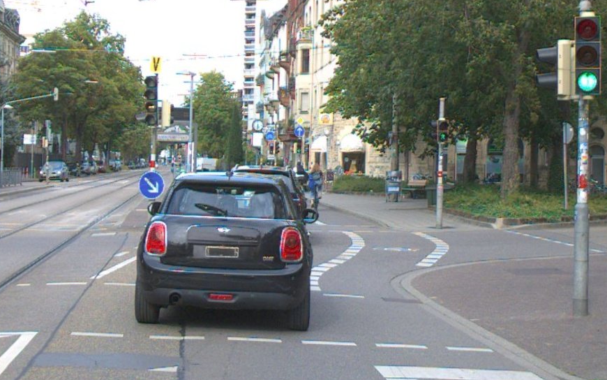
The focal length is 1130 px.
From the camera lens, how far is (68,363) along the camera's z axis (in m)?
8.53

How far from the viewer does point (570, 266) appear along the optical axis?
18.6 meters

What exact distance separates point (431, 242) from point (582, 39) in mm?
13898

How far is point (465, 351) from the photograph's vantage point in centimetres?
1005

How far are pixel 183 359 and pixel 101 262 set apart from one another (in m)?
8.00

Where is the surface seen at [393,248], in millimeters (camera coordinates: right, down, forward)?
(1744, 1073, 21828)

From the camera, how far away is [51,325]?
10448mm

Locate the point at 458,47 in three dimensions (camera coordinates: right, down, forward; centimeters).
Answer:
(453, -396, 3301)

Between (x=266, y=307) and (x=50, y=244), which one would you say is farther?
(x=50, y=244)

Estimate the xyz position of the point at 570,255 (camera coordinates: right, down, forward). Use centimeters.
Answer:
(506, 117, 2150)

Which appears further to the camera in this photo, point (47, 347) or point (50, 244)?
point (50, 244)

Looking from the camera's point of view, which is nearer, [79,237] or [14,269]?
[14,269]

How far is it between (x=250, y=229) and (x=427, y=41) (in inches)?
1001

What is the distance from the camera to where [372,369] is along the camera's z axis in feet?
29.4

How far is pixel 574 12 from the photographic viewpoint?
3255 centimetres

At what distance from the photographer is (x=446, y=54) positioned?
32700 millimetres

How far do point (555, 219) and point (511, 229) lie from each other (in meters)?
3.50

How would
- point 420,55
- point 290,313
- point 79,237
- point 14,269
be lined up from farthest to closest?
point 420,55, point 79,237, point 14,269, point 290,313

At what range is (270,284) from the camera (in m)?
10.0

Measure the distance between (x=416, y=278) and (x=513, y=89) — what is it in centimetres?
1817

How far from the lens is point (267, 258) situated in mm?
10206

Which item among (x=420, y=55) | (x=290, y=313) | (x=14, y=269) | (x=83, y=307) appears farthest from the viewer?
(x=420, y=55)

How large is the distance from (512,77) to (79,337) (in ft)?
85.1
